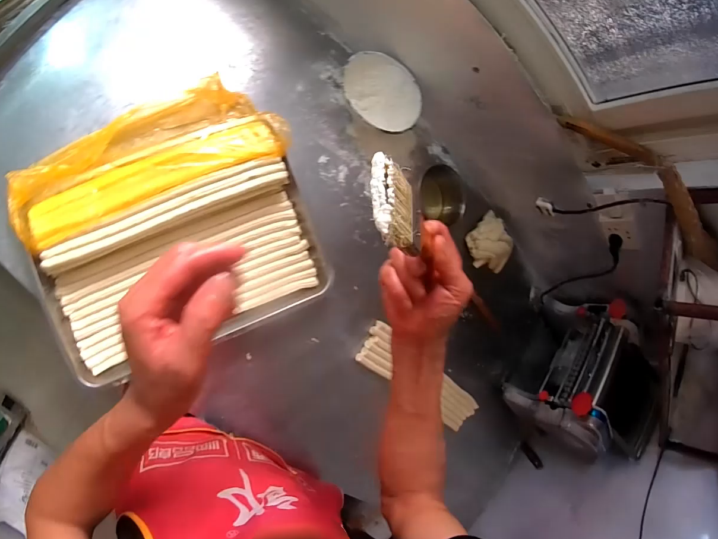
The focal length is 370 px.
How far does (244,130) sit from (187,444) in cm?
50.3

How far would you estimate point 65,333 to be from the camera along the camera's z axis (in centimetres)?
44.2

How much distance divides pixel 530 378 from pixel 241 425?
0.879 metres

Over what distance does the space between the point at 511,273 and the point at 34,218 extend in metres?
1.156

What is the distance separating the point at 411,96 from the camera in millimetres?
692

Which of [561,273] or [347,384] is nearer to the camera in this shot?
[347,384]

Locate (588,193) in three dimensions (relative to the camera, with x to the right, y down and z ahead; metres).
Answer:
(0.517, -0.162, 0.677)

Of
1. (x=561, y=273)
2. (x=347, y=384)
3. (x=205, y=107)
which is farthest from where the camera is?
(x=561, y=273)

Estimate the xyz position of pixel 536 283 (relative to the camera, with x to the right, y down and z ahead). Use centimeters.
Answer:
(55.3, 4.2, 103.2)

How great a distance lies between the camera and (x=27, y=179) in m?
0.369

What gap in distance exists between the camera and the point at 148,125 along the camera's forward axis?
20.07 inches

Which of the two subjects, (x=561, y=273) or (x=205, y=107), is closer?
(x=205, y=107)

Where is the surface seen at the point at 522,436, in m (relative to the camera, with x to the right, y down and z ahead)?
(0.591, 0.566, 1.080)

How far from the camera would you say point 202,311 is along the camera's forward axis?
197 mm

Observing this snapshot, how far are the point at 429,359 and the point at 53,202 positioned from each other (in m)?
0.581

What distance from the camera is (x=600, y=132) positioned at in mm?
605

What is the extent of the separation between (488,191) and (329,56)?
52.1cm

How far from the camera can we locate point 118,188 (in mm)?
455

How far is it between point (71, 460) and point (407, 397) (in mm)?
347

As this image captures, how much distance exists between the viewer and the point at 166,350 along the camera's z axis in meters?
0.191

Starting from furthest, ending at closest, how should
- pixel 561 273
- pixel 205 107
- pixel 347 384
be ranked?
pixel 561 273
pixel 347 384
pixel 205 107

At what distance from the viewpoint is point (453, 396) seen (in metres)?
0.877
